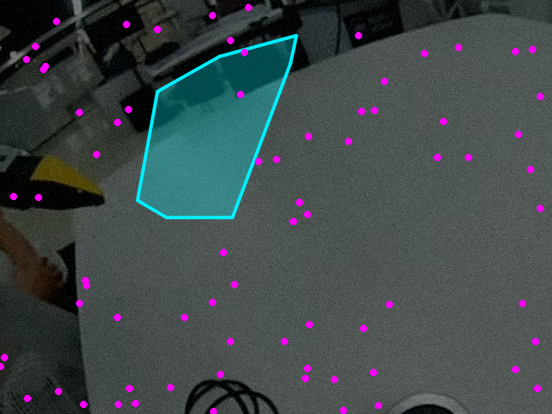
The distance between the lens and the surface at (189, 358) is 7 in.
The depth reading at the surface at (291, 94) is 20 in.
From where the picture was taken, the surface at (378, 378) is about 6 in away.
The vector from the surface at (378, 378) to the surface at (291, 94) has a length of 17 in.
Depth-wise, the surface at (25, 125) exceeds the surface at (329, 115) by 139 in.
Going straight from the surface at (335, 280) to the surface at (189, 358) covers 4 in.
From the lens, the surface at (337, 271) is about 8 in away.
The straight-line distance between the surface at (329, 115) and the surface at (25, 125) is 202 in.
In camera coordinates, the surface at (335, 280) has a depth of 8 in.
